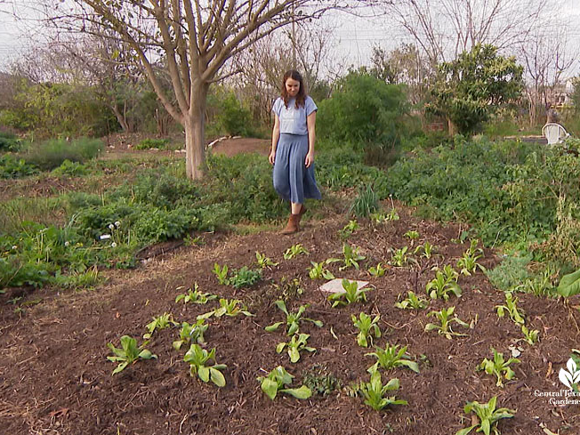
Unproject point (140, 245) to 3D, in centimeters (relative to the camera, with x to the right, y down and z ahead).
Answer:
(-143, 27, 489)

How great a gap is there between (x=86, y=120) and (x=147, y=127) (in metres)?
2.16

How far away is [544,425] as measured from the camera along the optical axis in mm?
2135

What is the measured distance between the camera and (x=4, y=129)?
1807 centimetres

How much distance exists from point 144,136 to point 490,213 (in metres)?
13.9

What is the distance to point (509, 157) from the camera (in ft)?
24.1

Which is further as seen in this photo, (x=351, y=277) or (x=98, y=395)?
(x=351, y=277)

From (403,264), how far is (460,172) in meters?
2.43

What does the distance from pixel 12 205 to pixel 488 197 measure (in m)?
5.12

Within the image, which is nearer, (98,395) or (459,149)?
(98,395)

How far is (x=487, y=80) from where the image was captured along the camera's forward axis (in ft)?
44.1

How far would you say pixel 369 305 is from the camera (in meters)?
3.26

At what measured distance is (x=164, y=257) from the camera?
4742 mm

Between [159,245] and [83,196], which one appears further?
[83,196]

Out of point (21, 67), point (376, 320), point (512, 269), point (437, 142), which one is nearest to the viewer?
point (376, 320)

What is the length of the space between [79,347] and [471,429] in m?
2.11

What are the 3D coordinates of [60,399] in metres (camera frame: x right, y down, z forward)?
(-1.07, 0.85, 2.38)

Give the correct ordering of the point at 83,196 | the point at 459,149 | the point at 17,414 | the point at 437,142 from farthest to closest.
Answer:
1. the point at 437,142
2. the point at 459,149
3. the point at 83,196
4. the point at 17,414

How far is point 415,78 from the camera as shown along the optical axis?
772 inches

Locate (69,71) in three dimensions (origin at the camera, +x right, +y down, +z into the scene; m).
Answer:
(-7.38, -4.89, 17.06)

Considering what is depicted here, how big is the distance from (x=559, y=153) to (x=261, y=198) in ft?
10.4

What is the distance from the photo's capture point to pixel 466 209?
5111 mm

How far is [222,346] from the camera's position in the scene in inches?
108
